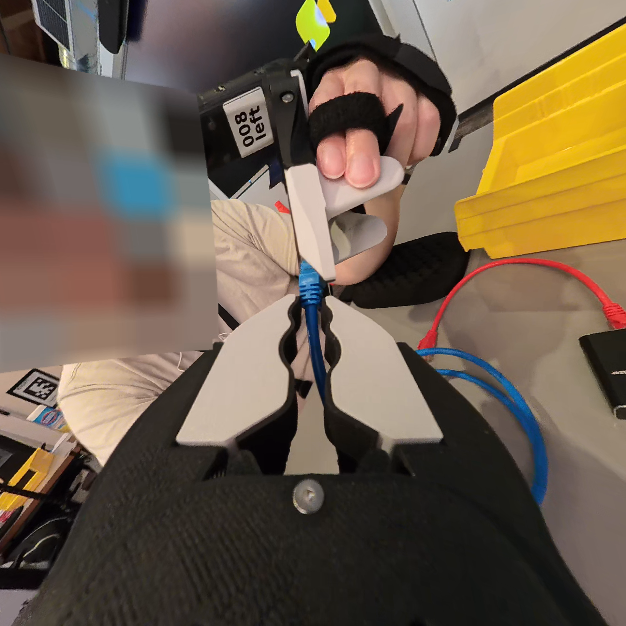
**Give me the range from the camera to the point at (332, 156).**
0.125 m.

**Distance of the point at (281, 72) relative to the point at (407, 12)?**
2.712 m.

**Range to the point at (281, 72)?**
0.141 m.

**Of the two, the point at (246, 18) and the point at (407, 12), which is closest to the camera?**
The point at (246, 18).

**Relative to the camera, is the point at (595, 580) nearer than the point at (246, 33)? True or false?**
True.

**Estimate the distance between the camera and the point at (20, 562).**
1.172 m.

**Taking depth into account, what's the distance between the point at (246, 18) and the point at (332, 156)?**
1.634 m.

